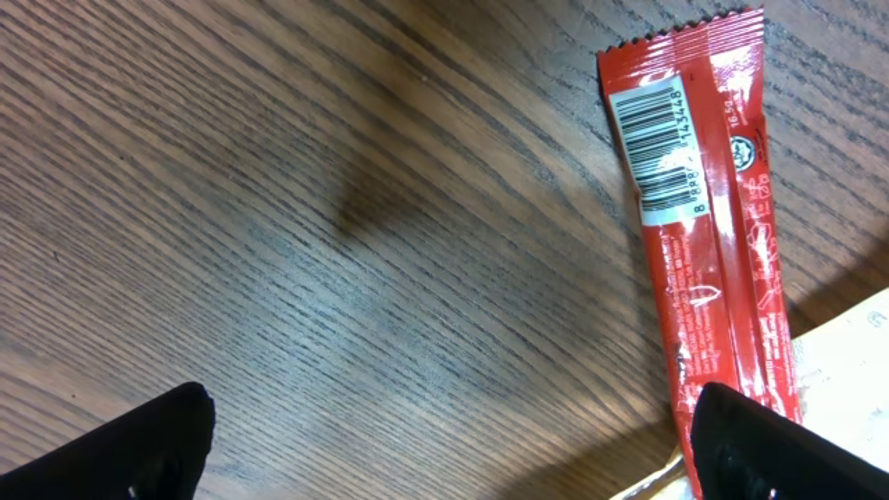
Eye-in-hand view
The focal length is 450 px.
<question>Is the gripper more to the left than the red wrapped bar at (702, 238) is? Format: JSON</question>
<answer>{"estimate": true}</answer>
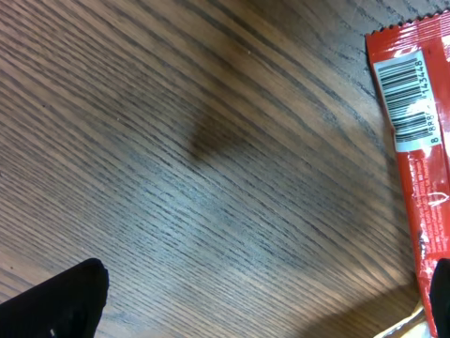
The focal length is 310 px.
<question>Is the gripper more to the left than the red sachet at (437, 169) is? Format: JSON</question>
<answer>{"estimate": true}</answer>
